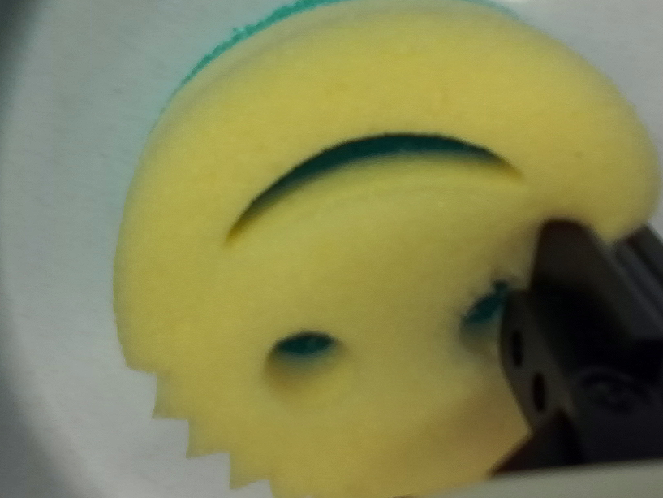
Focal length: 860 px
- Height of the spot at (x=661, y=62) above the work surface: 0 centimetres
